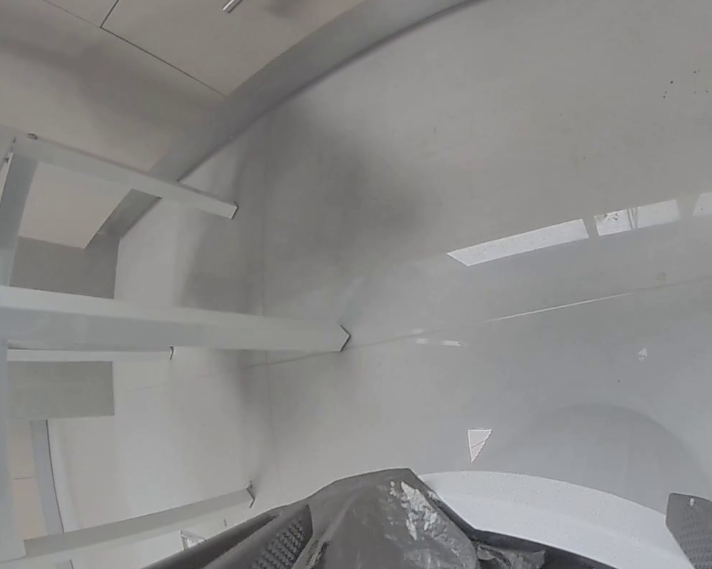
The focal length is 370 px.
1. the point at column 402, row 59 or the point at column 306, row 84 nearer to camera
[1] the point at column 402, row 59
[2] the point at column 306, row 84
[1]
2. The point at column 351, row 422 is how far from the camera?
[1] 22.0 cm
[2] 46.3 cm
[2]
3. How much distance separates the camera from the point at column 323, row 347?
[1] 46.2 cm
[2] 22.4 cm
[1]
4. The point at column 338, row 40 and the point at column 482, row 63: which one is nearer to the camera?
[1] the point at column 482, row 63
[2] the point at column 338, row 40
[1]
5. distance from camera to the point at column 367, row 339?
[1] 46.5 cm
[2] 79.0 cm
[1]
6. how far between the point at column 482, row 63 and the point at column 306, row 84
[1] 34.5 cm
[2] 21.1 cm
[3] 12.9 cm
[1]
7. Any idea how far the point at column 323, row 347 is from the point at column 367, row 339?
[1] 1.4 cm
[2] 11.0 cm
[3] 2.8 cm
[4] 5.5 cm
[4]
